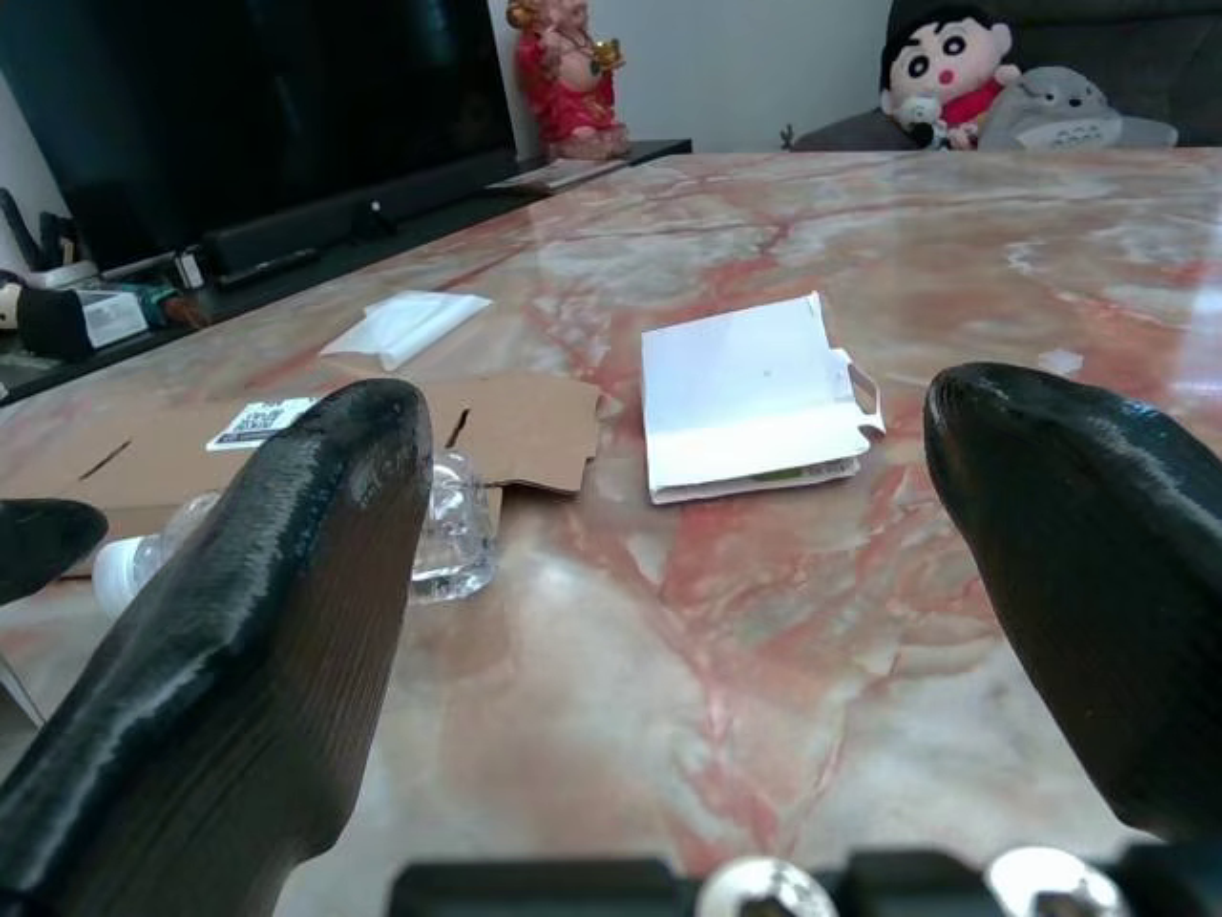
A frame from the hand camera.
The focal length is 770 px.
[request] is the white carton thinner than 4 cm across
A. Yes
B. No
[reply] B
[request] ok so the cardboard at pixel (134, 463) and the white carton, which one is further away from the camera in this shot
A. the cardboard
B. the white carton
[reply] A
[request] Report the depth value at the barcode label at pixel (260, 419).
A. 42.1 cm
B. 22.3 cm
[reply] A
